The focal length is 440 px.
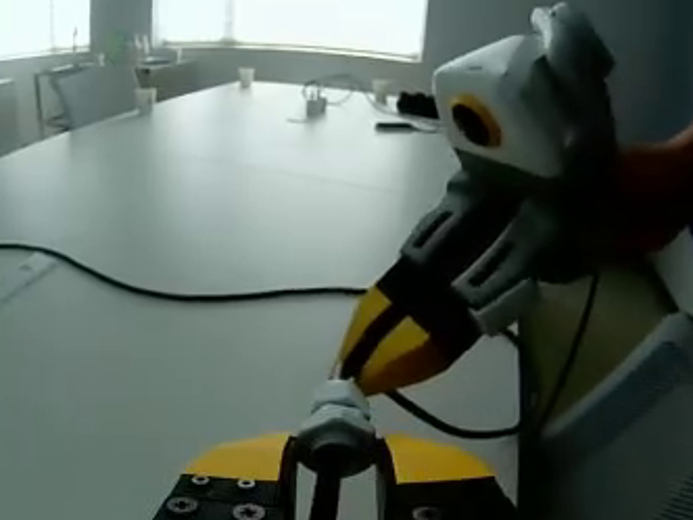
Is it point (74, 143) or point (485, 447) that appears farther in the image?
point (74, 143)

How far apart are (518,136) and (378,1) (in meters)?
2.516

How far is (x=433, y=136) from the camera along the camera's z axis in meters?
1.241

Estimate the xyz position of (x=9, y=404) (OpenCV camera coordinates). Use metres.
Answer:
(-0.299, 0.134, 0.296)

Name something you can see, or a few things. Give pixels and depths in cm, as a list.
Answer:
- gland [335, 420]: 11.7 cm

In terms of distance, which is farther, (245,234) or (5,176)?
(5,176)

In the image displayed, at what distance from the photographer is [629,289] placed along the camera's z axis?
208.6cm

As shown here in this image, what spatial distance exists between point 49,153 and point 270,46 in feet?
6.340

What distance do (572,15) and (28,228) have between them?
2.419ft

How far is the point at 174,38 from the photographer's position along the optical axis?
2.704 metres

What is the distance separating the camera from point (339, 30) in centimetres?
239.3

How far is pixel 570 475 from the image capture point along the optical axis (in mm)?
289

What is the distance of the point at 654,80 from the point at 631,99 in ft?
0.610

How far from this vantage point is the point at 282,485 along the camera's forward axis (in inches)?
3.45

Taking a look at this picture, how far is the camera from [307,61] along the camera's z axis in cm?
247.6

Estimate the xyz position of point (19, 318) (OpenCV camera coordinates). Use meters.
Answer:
(-0.365, 0.071, 0.395)

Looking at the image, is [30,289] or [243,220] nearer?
[30,289]

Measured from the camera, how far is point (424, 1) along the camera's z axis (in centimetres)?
210.5
